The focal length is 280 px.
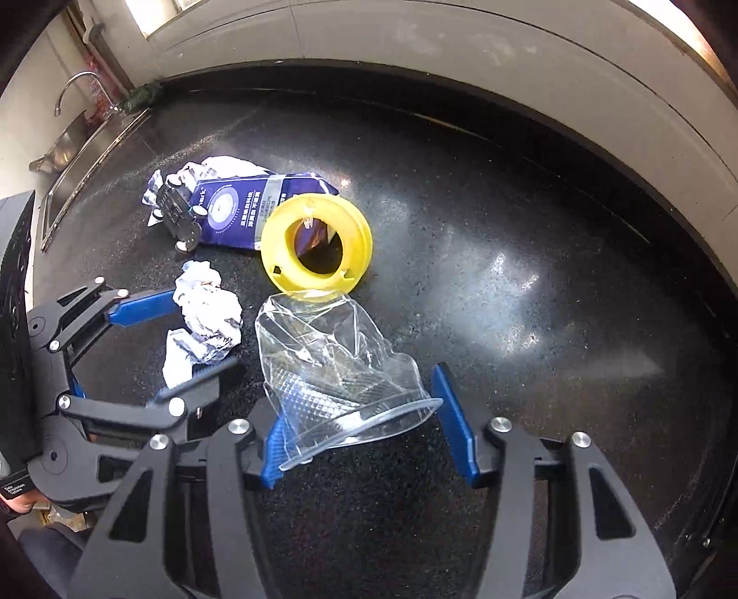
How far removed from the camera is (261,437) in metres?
0.075

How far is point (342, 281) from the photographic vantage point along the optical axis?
0.460 feet

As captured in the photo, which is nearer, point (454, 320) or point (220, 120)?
point (454, 320)

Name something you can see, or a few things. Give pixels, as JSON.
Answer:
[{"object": "sink", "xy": [69, 147]}, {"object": "crushed clear plastic cup", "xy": [341, 363]}, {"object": "pale tiled wall", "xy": [415, 36]}]

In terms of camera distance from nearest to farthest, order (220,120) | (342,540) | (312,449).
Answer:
1. (312,449)
2. (342,540)
3. (220,120)

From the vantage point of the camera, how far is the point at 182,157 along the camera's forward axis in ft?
0.797

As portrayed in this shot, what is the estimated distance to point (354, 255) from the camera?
136mm

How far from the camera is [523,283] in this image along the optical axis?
15.5cm

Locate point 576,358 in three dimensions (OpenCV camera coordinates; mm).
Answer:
(124, 33, 136)

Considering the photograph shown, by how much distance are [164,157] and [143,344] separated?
0.252 meters

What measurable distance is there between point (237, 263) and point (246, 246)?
1.5 cm

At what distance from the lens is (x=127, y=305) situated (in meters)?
0.123

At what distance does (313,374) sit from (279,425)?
2.7 centimetres

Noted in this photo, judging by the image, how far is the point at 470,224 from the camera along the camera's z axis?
6.77 inches

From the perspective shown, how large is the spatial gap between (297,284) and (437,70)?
0.216m

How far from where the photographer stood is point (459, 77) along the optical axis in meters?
0.174

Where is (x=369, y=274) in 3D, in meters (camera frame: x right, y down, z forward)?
(-0.001, -0.017, 0.166)

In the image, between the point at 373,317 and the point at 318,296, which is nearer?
the point at 318,296
